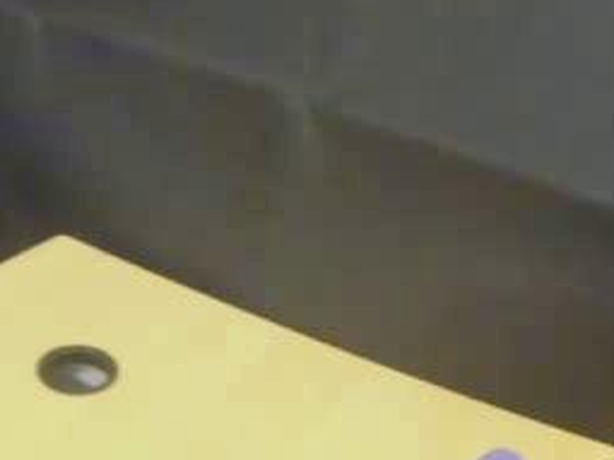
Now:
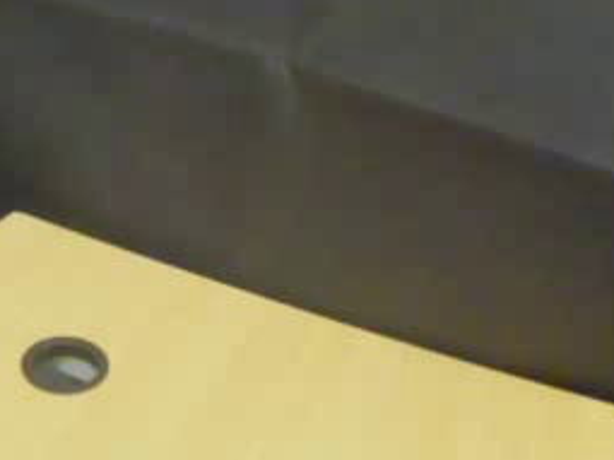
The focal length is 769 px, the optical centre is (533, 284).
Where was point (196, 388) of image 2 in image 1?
[202, 402]
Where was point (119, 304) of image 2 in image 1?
[139, 321]
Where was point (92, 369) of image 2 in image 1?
[103, 376]
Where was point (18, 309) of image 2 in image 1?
[41, 318]
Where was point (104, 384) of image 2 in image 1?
[112, 390]
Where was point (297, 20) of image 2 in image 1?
[318, 56]
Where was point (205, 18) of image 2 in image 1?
[236, 54]
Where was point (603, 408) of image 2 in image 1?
[612, 453]
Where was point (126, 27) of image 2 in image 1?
[166, 63]
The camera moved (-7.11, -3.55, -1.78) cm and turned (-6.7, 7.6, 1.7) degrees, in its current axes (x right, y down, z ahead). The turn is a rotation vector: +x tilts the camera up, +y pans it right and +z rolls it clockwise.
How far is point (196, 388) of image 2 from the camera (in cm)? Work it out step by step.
Same point in image 1: (202, 402)
Lens distortion: too large to triangulate
Estimated depth ≈ 47.8 cm
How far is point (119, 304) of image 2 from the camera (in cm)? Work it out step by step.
Same point in image 1: (139, 321)
Lens distortion: too large to triangulate
Estimated depth ≈ 52.8 cm
